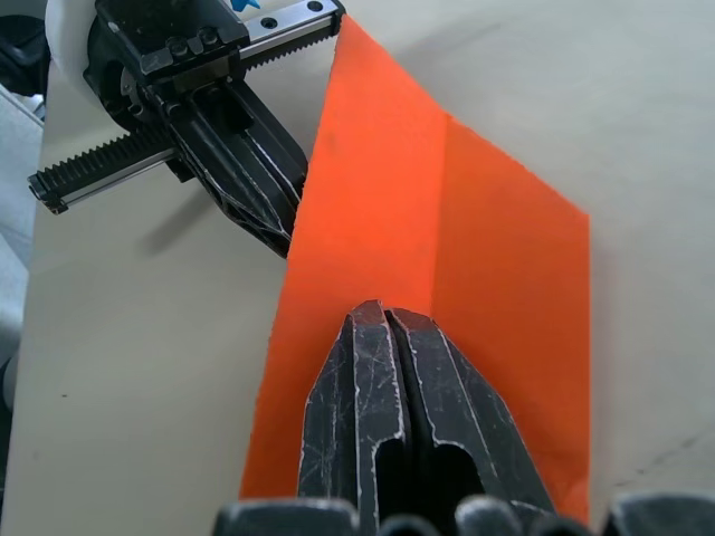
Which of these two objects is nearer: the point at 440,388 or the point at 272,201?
the point at 440,388

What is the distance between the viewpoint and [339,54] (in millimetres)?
121

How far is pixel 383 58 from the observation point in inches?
5.14

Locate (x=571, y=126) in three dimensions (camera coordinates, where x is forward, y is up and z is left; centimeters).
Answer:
(15.1, 4.8, -7.4)

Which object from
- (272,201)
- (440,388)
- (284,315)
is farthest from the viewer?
(272,201)

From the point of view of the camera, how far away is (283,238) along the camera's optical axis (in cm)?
12.8

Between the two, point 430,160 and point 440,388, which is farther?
point 430,160

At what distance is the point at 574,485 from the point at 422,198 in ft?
0.25

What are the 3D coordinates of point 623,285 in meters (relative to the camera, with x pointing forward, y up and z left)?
(0.119, -0.006, -0.073)

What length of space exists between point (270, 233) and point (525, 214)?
0.07 meters

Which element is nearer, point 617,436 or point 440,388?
point 440,388

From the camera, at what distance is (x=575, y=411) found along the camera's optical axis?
0.320ft

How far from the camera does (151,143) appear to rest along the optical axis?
143 millimetres

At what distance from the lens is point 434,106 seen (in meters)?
0.14

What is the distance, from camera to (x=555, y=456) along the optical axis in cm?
9.3

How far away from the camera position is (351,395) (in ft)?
0.21

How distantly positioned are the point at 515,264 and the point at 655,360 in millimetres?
41

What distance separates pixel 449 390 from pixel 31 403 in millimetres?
158

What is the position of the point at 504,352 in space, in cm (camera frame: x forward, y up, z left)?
(10.4, -2.1, -3.4)

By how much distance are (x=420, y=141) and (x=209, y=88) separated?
69 mm

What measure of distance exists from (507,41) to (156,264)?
170 mm

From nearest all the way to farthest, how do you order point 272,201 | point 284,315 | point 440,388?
1. point 440,388
2. point 284,315
3. point 272,201

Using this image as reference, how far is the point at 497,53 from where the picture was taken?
0.590 feet
